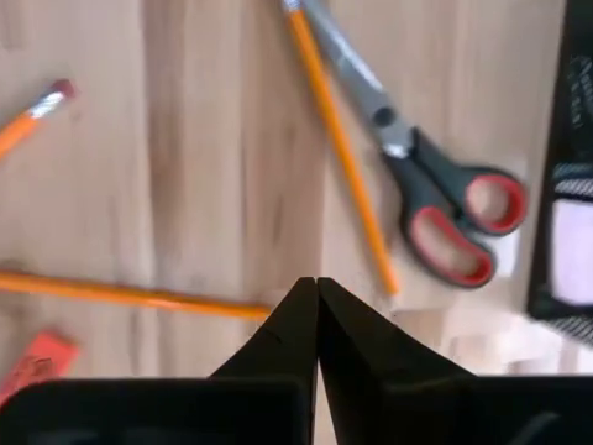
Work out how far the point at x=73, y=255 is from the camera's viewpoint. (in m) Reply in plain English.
The z-distance from the camera to the point at x=73, y=255 is 0.181 metres.
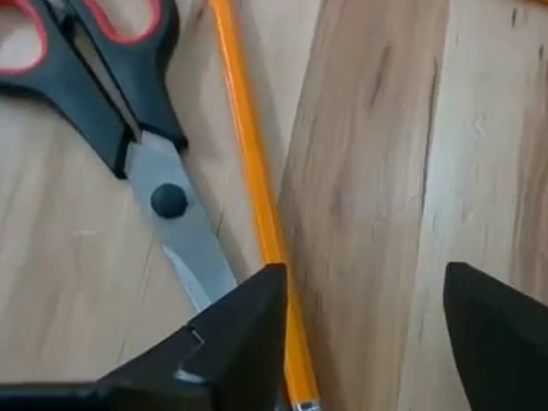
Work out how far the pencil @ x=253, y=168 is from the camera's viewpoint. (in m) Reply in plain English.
The z-distance from the camera to the pencil @ x=253, y=168 is 0.150 metres.
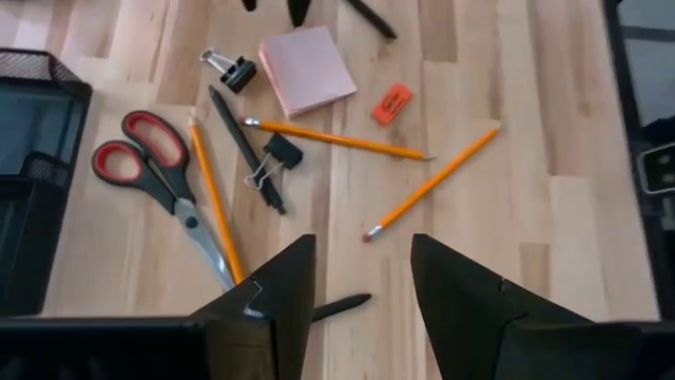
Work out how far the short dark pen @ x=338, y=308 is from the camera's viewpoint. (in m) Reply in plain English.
The z-distance from the camera to the short dark pen @ x=338, y=308 is 0.294 metres.
